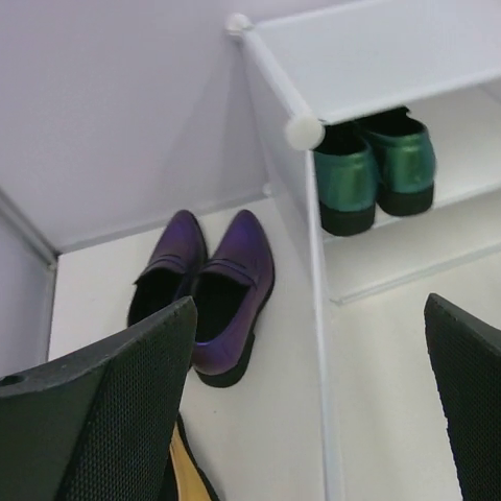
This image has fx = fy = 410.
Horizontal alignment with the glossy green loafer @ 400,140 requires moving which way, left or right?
Confirmed: right.

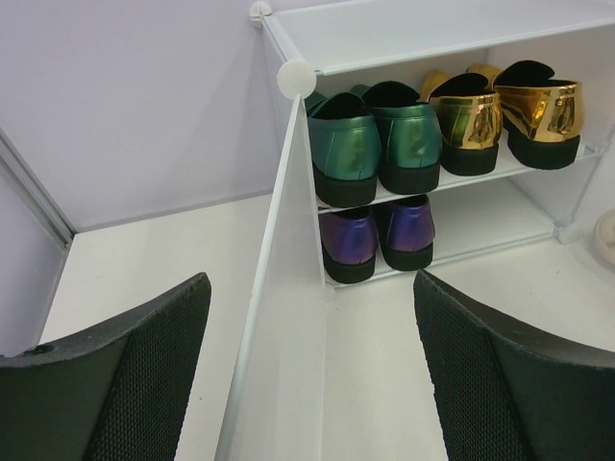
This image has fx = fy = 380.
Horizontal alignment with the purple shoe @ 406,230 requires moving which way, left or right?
Confirmed: right.

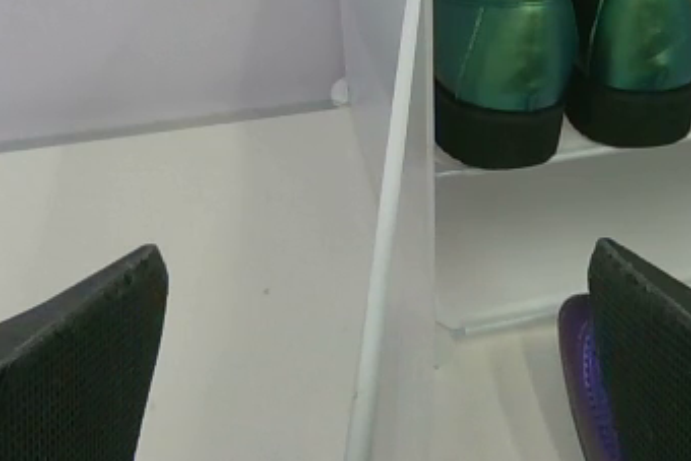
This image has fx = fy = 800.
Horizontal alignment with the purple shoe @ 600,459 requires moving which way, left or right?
Confirmed: right.

